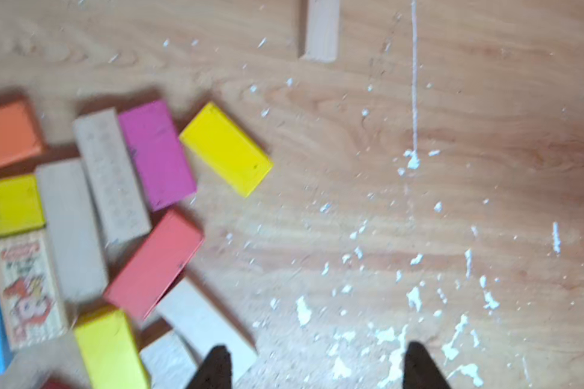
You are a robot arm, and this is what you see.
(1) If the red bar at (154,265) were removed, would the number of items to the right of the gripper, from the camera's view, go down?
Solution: no
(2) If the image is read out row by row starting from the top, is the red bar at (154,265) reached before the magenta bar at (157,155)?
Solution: no
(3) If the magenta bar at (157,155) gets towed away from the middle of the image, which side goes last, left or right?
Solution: right
